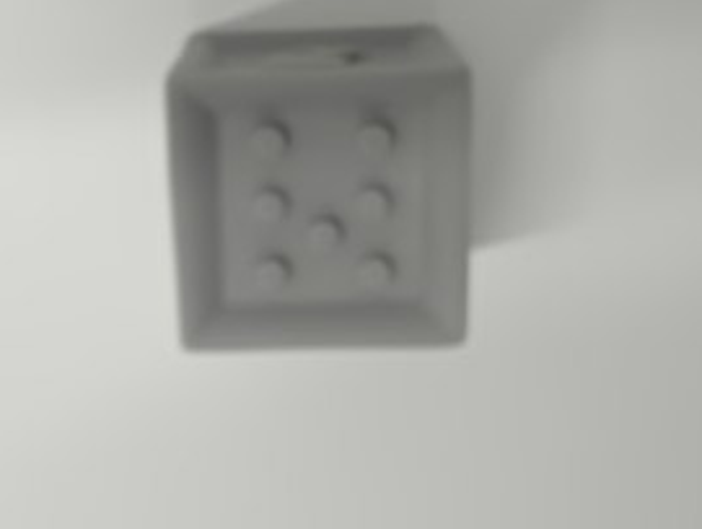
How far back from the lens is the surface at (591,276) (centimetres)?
30.1 centimeters
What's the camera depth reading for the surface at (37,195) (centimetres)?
29.3 centimeters
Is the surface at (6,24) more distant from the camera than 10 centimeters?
Yes
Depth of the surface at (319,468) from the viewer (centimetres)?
31.5 centimeters
